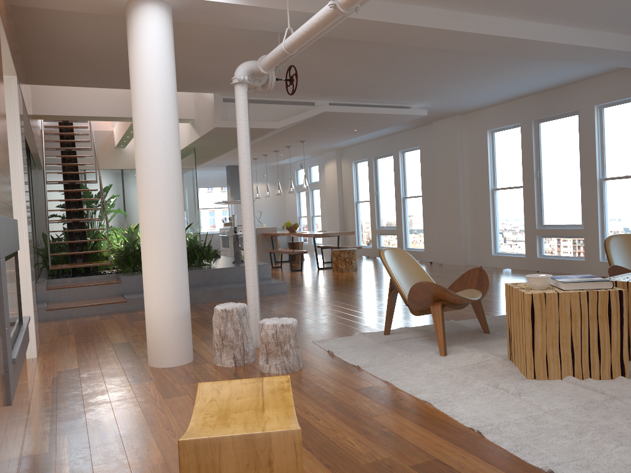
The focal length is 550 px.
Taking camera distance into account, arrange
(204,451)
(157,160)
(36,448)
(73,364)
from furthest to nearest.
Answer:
(73,364)
(157,160)
(36,448)
(204,451)

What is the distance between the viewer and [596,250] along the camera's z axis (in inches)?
297

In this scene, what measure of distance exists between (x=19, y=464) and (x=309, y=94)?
6.02 m

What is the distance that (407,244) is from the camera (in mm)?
11771

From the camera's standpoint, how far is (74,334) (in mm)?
5331

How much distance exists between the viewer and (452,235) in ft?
33.1

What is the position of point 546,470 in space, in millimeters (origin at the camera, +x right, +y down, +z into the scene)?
(887, 901, 2100)

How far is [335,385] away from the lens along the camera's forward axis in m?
3.31

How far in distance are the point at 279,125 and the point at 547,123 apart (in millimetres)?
4062

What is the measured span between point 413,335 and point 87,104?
18.5ft

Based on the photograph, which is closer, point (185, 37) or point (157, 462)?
point (157, 462)

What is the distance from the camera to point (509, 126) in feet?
29.2

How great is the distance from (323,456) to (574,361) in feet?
5.51

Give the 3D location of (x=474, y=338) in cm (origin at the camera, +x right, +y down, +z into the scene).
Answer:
(125, 80, 429)

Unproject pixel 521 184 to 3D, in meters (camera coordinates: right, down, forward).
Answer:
(3.33, -0.84, 8.84)

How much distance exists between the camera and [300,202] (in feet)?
55.4

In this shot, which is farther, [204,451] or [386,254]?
[386,254]

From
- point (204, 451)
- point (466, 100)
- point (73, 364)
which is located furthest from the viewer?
point (466, 100)

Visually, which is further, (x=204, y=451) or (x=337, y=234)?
(x=337, y=234)

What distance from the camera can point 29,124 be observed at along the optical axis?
6325mm

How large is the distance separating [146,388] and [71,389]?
1.64ft

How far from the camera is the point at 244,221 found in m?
4.36

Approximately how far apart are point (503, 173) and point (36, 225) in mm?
7776
